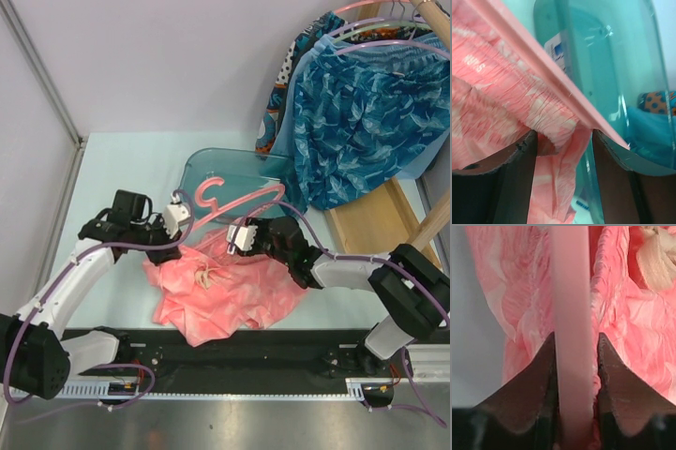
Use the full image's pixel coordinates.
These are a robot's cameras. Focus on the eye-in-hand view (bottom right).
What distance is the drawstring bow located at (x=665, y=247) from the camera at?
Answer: Maybe 8.6 in.
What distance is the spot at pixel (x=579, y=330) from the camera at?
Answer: Maybe 3.3 in.
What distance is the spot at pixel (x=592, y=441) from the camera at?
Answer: Maybe 3.7 in.
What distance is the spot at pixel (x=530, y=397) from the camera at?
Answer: Maybe 3.5 in.
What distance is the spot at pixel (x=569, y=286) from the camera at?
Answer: Maybe 3.1 in.
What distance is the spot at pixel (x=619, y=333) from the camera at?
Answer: Maybe 8.0 in.
